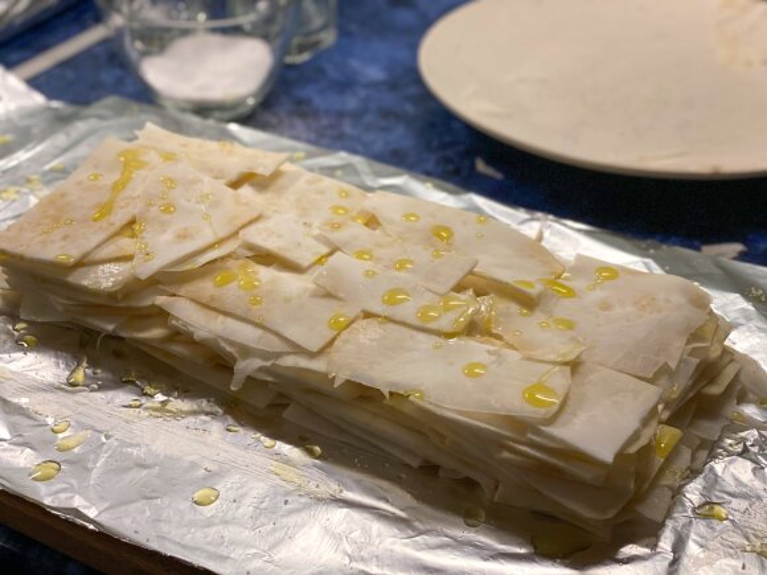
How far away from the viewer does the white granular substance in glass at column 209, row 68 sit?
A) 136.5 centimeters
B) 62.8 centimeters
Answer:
B)
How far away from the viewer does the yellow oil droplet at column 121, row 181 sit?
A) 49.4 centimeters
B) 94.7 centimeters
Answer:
A)
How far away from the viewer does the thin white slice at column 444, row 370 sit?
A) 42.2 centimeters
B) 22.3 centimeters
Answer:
A)
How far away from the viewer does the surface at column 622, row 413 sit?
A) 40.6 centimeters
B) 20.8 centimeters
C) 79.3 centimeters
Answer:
A)
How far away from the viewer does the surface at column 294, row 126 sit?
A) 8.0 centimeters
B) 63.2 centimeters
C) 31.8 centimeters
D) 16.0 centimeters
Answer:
B)
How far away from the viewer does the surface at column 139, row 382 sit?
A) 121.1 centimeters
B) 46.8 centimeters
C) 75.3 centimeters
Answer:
B)
